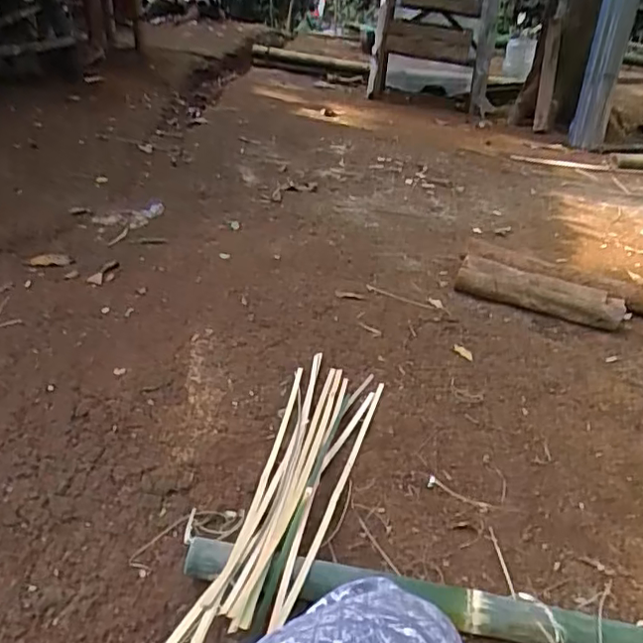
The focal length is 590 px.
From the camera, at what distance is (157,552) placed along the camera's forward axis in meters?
0.934

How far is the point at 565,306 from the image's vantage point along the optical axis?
67.25 inches

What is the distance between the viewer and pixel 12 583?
2.865ft

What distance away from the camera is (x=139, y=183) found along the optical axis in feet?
8.830

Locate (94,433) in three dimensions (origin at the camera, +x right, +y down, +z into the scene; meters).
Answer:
(-0.444, 0.219, 1.163)

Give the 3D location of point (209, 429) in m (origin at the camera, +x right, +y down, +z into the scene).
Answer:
(-0.221, 0.214, 1.170)

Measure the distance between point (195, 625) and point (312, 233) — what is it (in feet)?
5.265

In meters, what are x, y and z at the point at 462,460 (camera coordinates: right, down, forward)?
(0.281, 0.276, 1.154)

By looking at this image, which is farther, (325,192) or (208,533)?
(325,192)

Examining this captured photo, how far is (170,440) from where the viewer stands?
3.776 feet

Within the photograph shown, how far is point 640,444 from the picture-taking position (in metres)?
1.250

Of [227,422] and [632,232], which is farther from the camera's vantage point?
[632,232]

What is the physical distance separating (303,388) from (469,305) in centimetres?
65.8

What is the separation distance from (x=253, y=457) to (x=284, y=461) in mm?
58

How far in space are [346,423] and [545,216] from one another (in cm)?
164.0

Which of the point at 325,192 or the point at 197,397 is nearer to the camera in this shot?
the point at 197,397

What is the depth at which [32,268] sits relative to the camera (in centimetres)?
186.5

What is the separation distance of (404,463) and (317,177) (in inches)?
76.22

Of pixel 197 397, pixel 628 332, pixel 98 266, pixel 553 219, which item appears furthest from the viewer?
pixel 553 219

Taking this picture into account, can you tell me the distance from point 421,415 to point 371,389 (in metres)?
0.130

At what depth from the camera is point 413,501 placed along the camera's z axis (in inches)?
41.53

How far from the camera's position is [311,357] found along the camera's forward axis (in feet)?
4.660

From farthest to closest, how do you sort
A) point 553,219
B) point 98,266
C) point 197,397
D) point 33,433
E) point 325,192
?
point 325,192 > point 553,219 > point 98,266 > point 197,397 > point 33,433
